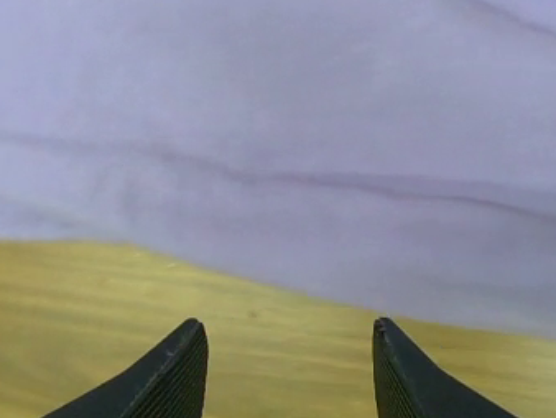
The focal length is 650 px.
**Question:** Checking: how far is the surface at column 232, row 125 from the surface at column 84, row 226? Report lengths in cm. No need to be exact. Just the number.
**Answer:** 8

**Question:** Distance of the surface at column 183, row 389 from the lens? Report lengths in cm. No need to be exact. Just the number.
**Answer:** 12

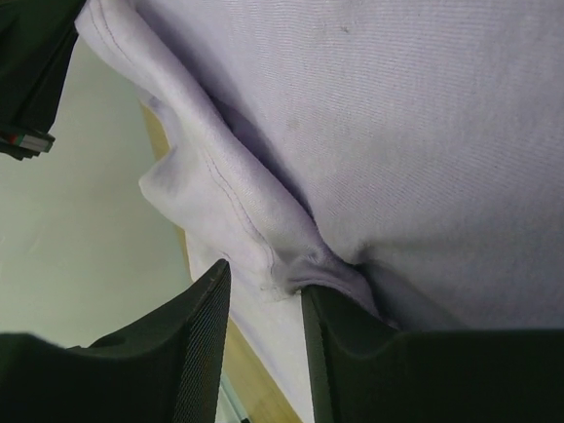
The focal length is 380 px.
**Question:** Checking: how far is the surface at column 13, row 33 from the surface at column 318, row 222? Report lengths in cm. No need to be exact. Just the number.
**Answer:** 19

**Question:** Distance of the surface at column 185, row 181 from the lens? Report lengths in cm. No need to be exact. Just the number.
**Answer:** 21

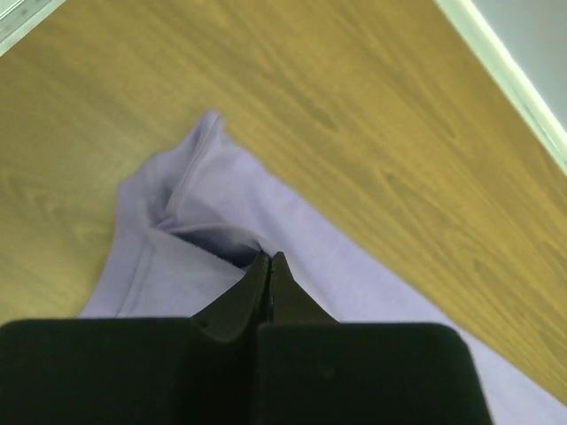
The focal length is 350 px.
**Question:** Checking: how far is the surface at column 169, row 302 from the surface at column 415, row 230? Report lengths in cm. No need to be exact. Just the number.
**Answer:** 20

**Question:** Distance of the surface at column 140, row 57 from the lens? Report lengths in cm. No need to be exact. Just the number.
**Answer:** 22

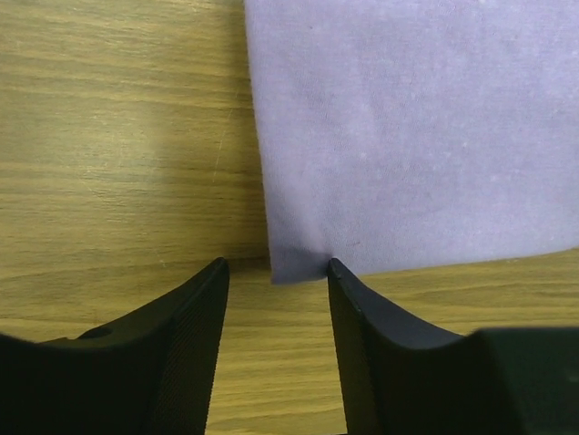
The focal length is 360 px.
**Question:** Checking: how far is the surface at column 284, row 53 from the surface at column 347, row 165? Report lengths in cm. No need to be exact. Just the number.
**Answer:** 5

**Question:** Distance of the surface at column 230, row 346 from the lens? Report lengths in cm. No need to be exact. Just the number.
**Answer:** 17

